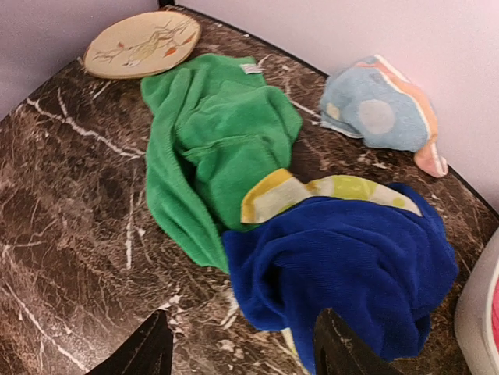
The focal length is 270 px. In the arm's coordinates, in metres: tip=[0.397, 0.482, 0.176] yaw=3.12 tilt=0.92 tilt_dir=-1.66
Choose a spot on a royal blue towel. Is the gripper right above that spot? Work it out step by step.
Royal blue towel: pixel (369, 261)
Spot straight below the gripper: (230, 317)
Gap right in the picture ≈ 0.105 m
Gap up in the picture ≈ 0.037 m
Picture right, in the arm's axes = (cos(yaw), sin(yaw)) = (cos(3.12), sin(3.12)) = (-1.000, 0.022)
Picture up, in the arm's axes = (-sin(yaw), cos(yaw)) = (-0.022, -1.000)
Move = gap right × picture right + gap up × picture up = 0.105 × (-1.000, 0.022) + 0.037 × (-0.022, -1.000) = (-0.106, -0.035) m
New position = tip + move = (0.397, 0.482) + (-0.106, -0.035) = (0.291, 0.447) m
Length of the move = √((-0.106)² + (-0.035)²) = 0.112 m
Lined up (within 0.02 m)? 0.112 ≥ 0.02, so no
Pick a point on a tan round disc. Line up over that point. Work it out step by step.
Tan round disc: pixel (146, 43)
Spot straight below the gripper: (230, 317)
Gap right in the picture ≈ -0.153 m
Gap up in the picture ≈ 0.396 m
Picture right, in the arm's axes = (cos(yaw), sin(yaw)) = (cos(3.12), sin(3.12)) = (-1.000, 0.022)
Picture up, in the arm's axes = (-sin(yaw), cos(yaw)) = (-0.022, -1.000)
Move = gap right × picture right + gap up × picture up = -0.153 × (-1.000, 0.022) + 0.396 × (-0.022, -1.000) = (0.144, -0.399) m
New position = tip + move = (0.397, 0.482) + (0.144, -0.399) = (0.541, 0.083) m
Length of the move = √(0.144² + (-0.399)²) = 0.424 m
Lined up before the move (within 0.02 m)? 0.424 ≥ 0.02, so no
